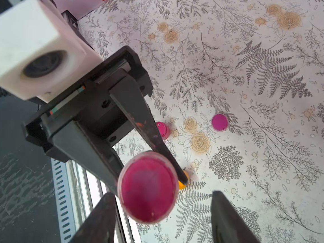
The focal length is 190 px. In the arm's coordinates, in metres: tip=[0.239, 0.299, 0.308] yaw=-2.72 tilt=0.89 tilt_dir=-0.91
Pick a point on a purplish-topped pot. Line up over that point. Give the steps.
Purplish-topped pot: pixel (219, 122)
Spot straight below the gripper: (162, 204)
Error right in the image ≈ 0.037 m
Error up in the image ≈ 0.111 m
Image right, in the arm's axes = (cos(yaw), sin(yaw)) = (cos(-2.72), sin(-2.72)) = (-0.912, -0.409)
Image up, in the arm's axes = (-sin(yaw), cos(yaw)) = (0.409, -0.912)
Move = error right × image right + error up × image up = 0.037 × (-0.912, -0.409) + 0.111 × (0.409, -0.912) = (0.012, -0.116) m
New position = tip + move = (0.239, 0.299) + (0.012, -0.116) = (0.251, 0.183) m
Distance to move = √(0.012² + (-0.116)²) = 0.117 m
Lined up to begin with (within 0.02 m)? 0.117 ≥ 0.02, so no
